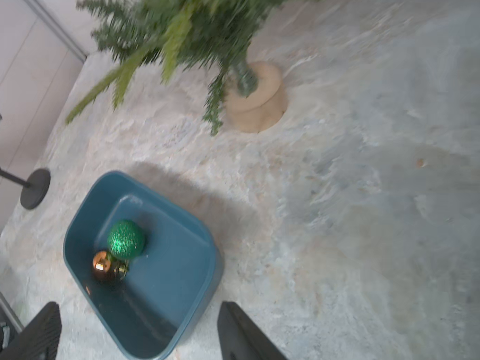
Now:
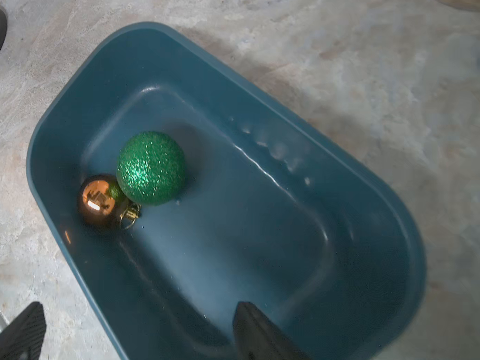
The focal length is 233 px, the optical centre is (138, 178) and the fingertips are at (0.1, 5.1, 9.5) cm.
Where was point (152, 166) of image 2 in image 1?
[124, 238]
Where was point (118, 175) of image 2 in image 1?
[109, 246]
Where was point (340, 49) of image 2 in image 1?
[207, 159]
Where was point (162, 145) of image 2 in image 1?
[128, 225]
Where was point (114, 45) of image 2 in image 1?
[100, 183]
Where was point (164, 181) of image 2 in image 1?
[132, 244]
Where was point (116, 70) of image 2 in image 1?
[106, 192]
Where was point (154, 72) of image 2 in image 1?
[124, 190]
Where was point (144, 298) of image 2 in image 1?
[134, 319]
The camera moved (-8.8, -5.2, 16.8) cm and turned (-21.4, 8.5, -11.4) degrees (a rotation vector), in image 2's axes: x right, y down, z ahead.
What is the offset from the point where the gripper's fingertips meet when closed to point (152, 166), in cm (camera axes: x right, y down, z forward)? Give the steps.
In image 1: (124, 238)
Lens distortion: small
With the camera's turn undone = (124, 238) rotated by (21.4, -8.5, 11.4) degrees = (86, 143)
Shift in x = 86 - 152 = -66 px
Pixels from centre = 86 - 138 = -52 px
Depth = (focal length * move right - pixels from centre * move ahead) / shift = (233 * (-8.8) - (-52) * 16.8) / (-66) = (-2050.4 - (-873.6)) / (-66) = -1176.8 / (-66) = 17.8 cm
Right of the camera = (x - centre x) * depth / focal length = (152 - 138) * 17.8 / 233 = 1.1 cm
Down from the camera = (y - centre y) * depth / focal length = (166 - 178) * 17.8 / 233 = -0.9 cm
From the fingertips = (right, down, depth) - fingertips = (1.1, -0.9, 17.8) - (0.1, 5.1, 9.5) = (1.0, -6.0, 8.3) cm
Would closing now pinch that exact spot? no
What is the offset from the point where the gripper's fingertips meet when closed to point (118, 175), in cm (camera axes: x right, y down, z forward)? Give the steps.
In image 1: (109, 246)
Lens distortion: small
With the camera's turn undone = (109, 246) rotated by (21.4, -8.5, 11.4) degrees = (70, 148)
Shift in x = 70 - 118 = -48 px
Pixels from centre = 70 - 138 = -68 px
Depth = (focal length * move right - pixels from centre * move ahead) / shift = (233 * (-8.8) - (-68) * 16.8) / (-48) = (-2050.4 - (-1142.4)) / (-48) = -908 / (-48) = 18.9 cm
Right of the camera = (x - centre x) * depth / focal length = (118 - 138) * 18.9 / 233 = -1.6 cm
Down from the camera = (y - centre y) * depth / focal length = (175 - 178) * 18.9 / 233 = -0.2 cm
From the fingertips = (right, down, depth) - fingertips = (-1.6, -0.2, 18.9) - (0.1, 5.1, 9.5) = (-1.7, -5.3, 9.4) cm
Would closing now pinch that exact spot? no
